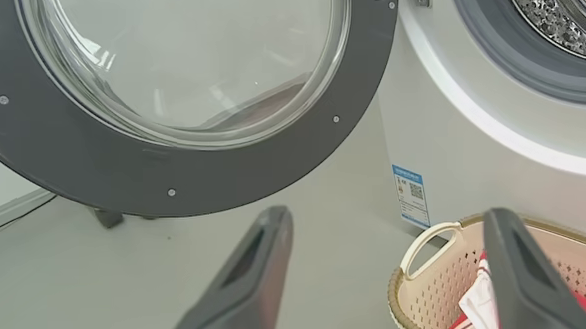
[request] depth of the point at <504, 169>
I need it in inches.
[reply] The point at <504, 169> sits about 22.5 in away.
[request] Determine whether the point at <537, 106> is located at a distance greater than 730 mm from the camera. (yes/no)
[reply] no
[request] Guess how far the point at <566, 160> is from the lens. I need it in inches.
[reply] The point at <566, 160> sits about 19.9 in away.
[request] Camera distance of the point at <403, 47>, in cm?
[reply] Estimated at 62.6 cm.
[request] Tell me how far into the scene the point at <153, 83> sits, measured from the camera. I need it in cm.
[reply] Its depth is about 47.3 cm.
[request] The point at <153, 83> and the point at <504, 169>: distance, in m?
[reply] Roughly 0.399 m.
